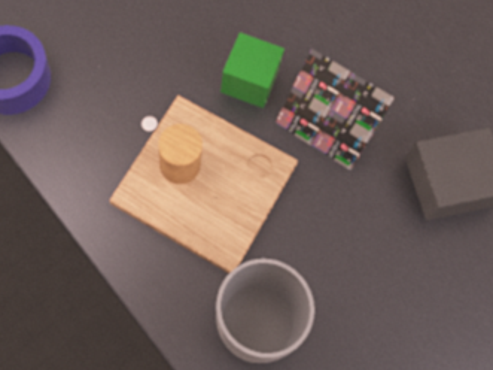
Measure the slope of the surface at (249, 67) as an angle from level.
0 deg

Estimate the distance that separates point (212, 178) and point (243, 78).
125 mm

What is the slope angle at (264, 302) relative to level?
0 deg

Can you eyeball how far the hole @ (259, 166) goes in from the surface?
6 mm

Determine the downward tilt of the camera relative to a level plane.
71 deg

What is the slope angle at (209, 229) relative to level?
0 deg

